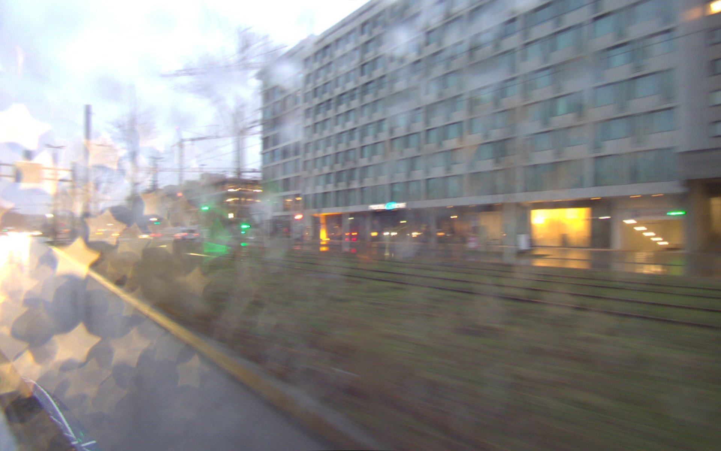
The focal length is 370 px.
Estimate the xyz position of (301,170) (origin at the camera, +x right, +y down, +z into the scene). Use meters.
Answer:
(-9.12, -8.82, 63.66)

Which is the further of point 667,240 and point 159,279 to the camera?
point 667,240

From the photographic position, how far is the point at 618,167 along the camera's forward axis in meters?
29.5

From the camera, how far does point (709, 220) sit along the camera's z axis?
31.4 meters

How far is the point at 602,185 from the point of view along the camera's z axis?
30.2 metres

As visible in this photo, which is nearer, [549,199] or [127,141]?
[127,141]

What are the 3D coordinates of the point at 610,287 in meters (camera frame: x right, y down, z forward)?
(5.74, 1.38, 8.40)

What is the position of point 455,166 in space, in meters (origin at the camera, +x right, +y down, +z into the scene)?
(10.91, -6.07, 40.70)

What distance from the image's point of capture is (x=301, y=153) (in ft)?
209

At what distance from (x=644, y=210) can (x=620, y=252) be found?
12.3ft

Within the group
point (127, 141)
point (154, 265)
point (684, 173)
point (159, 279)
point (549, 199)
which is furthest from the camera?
point (549, 199)

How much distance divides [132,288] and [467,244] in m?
35.5

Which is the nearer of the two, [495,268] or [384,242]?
[495,268]

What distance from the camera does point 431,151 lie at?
43050 mm

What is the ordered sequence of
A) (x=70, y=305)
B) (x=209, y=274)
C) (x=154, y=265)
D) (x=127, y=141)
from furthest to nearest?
(x=127, y=141)
(x=154, y=265)
(x=209, y=274)
(x=70, y=305)

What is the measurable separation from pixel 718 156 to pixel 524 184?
546 inches

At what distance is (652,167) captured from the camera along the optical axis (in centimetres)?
2972

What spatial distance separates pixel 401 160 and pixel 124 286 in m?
40.6

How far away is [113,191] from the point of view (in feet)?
77.1

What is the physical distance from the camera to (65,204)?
37.8 metres

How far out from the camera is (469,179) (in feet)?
130

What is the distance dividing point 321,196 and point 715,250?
45420mm

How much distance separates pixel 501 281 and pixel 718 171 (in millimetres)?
23450
